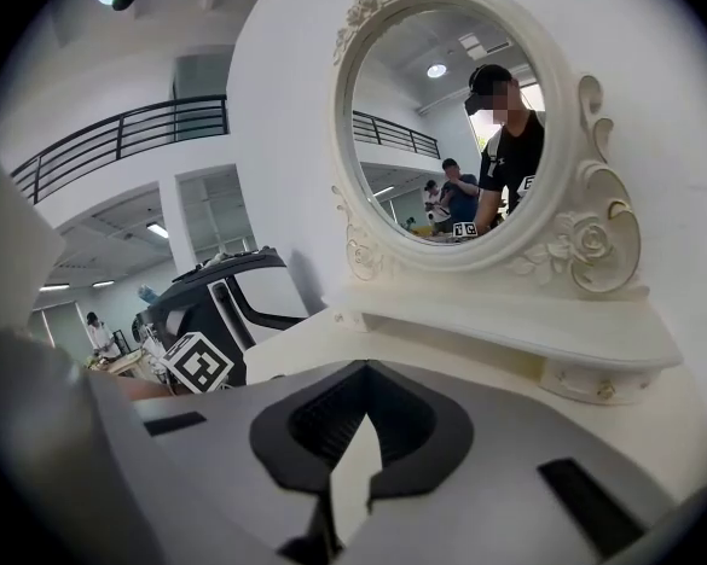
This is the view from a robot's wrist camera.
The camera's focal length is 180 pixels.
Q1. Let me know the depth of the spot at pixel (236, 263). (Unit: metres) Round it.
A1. 0.71 metres

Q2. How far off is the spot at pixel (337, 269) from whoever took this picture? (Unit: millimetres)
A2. 707 millimetres

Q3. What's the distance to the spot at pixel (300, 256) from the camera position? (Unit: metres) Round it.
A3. 1.00 metres

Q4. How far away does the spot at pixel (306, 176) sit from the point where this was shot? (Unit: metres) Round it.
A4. 0.62 metres

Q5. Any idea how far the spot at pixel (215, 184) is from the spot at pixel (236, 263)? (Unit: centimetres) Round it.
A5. 271 centimetres

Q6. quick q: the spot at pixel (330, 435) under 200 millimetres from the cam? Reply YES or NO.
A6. YES

